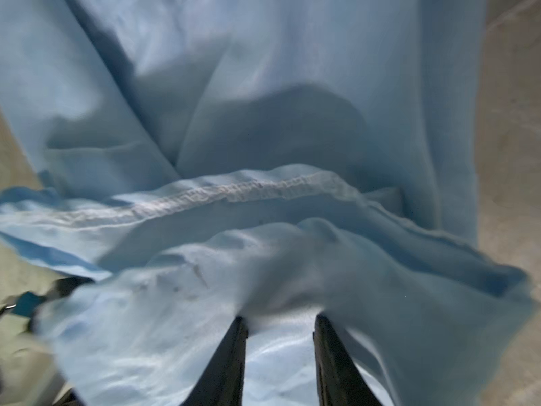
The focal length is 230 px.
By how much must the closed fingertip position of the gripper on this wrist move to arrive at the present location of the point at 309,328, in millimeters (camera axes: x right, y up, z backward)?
(14, -1, -3)

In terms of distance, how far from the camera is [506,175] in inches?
3.23

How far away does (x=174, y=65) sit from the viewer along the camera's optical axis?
94mm

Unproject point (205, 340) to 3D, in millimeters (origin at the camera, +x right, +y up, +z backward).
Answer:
(-28, -56, -102)

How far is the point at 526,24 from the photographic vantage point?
70 millimetres

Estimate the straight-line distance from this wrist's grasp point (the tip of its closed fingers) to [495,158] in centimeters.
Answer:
10.5

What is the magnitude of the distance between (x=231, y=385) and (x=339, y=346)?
0.115 feet

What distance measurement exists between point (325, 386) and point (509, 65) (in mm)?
115

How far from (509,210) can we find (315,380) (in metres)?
0.108

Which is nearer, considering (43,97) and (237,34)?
(237,34)

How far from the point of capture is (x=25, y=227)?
0.086 m

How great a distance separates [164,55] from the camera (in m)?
0.095

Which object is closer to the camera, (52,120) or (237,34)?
(237,34)

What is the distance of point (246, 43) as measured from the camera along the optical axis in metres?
0.082

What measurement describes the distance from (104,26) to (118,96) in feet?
0.099

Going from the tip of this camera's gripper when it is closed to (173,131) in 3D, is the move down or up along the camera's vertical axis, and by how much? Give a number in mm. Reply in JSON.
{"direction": "up", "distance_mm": 78}

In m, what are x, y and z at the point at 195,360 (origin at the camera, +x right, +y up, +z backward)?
(-0.034, -0.067, -0.105)

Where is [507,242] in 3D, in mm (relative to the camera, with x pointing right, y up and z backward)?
(94, -15, -88)

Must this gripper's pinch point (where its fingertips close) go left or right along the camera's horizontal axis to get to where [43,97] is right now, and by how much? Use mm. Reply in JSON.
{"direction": "left", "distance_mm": 102}

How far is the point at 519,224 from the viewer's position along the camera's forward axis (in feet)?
0.277

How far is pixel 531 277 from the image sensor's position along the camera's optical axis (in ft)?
0.288

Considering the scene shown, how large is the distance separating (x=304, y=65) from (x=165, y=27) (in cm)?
5.9

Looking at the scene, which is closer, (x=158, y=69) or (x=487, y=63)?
(x=487, y=63)

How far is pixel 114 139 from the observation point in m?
0.097
